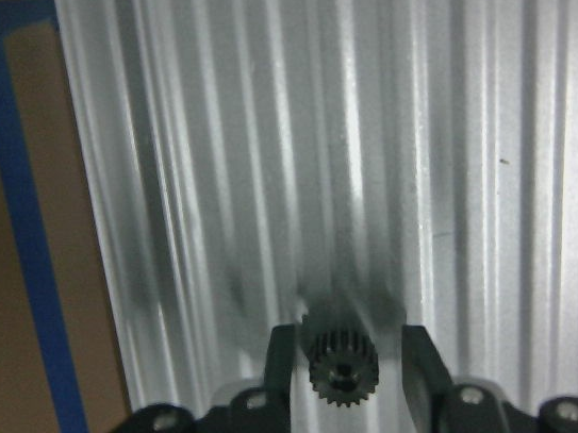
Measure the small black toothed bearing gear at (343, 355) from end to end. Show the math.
Real size: about 2.2 cm
Opposite edges: (342, 329), (345, 403)
Size in pixels = sqrt((345 - 342)^2 + (403 - 329)^2) = 74 px
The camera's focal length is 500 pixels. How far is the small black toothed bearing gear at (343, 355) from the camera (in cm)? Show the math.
Depth = focal length * real size / size in pixels = 500 * 2.2 / 74 = 14.9 cm
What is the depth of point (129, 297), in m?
0.16
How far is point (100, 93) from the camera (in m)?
0.14
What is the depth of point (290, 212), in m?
0.15
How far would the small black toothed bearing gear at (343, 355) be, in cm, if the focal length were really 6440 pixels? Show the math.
Depth = focal length * real size / size in pixels = 6440 * 2.2 / 74 = 191.5 cm
